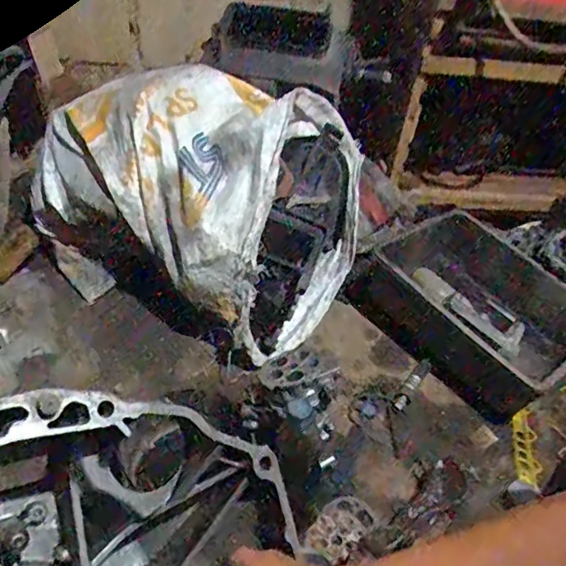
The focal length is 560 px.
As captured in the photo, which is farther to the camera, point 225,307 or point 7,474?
point 225,307

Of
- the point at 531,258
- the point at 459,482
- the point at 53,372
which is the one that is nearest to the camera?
the point at 459,482

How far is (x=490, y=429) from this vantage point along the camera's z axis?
3.113ft

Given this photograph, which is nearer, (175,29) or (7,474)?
(7,474)

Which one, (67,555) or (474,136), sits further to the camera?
(474,136)

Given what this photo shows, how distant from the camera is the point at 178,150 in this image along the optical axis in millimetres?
922

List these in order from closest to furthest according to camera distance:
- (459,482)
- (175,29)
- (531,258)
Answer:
(459,482), (531,258), (175,29)

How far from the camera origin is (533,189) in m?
1.132

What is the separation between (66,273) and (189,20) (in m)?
0.635

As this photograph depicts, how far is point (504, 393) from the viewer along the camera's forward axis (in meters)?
1.011

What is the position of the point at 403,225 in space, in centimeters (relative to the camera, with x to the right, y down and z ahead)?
(25.7, -12.2, 119.2)

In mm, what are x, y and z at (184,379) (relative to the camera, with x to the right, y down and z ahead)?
(-178, 173, 1002)

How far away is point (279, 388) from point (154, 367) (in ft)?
1.129

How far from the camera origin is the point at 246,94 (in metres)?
1.029

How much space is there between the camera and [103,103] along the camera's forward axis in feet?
3.290

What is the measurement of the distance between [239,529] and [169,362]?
21.06 inches

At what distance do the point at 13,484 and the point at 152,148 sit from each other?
1.982 ft

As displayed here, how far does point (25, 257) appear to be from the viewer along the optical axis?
1079 millimetres

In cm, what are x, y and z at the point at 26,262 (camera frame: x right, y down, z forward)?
(-49.8, -3.9, 108.1)

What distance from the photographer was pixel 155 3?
124.6 centimetres

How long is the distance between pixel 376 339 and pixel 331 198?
0.283 m

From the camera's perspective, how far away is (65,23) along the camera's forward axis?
4.005 feet

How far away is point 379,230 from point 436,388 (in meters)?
0.377
